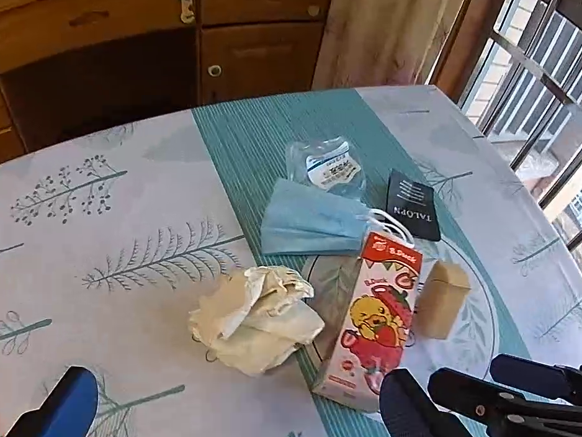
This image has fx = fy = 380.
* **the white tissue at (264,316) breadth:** 86mm
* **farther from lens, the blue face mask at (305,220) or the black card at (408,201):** the black card
